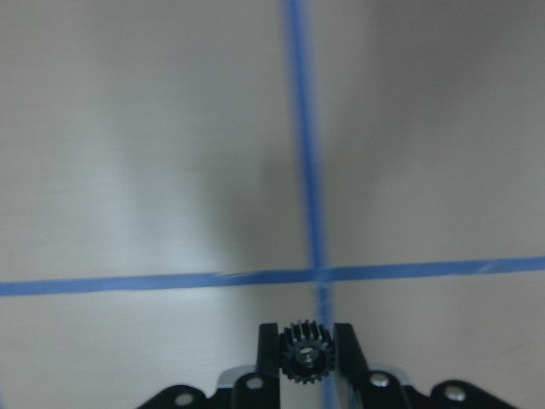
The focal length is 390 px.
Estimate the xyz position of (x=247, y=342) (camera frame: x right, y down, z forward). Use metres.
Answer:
(-0.016, 0.080, 0.230)

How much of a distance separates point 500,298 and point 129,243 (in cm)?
21.2

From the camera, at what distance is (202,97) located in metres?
0.191

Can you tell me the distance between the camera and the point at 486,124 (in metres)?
0.201

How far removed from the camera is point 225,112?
0.633 feet

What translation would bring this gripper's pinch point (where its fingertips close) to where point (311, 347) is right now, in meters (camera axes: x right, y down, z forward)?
(0.000, -0.008, -0.023)

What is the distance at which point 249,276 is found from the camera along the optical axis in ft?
0.716

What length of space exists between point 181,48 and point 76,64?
0.163 ft

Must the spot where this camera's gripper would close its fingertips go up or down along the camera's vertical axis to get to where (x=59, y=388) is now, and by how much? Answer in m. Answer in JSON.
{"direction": "down", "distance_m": 0.050}

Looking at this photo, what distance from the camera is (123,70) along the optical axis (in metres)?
0.185

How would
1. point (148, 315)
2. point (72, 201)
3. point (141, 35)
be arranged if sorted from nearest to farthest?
1. point (141, 35)
2. point (72, 201)
3. point (148, 315)

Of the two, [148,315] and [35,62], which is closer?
[35,62]

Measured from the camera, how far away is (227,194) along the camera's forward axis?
8.06 inches

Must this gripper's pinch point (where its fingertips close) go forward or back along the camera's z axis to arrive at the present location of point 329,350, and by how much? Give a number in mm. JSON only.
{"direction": "back", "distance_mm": 27}

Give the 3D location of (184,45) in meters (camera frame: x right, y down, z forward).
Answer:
(-0.042, -0.075, 0.184)

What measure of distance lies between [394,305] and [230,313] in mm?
94

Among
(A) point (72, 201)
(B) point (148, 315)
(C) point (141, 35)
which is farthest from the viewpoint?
(B) point (148, 315)

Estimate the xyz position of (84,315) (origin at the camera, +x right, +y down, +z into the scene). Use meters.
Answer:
(-0.106, 0.061, 0.220)

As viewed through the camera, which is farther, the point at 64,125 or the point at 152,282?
the point at 152,282

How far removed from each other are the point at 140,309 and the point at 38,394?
0.282ft

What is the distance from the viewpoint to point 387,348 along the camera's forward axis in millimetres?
236

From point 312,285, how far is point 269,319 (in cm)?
3.2

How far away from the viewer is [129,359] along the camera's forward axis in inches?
9.04

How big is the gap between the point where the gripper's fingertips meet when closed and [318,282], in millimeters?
64

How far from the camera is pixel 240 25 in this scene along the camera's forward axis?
182mm

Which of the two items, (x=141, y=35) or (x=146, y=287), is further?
(x=146, y=287)
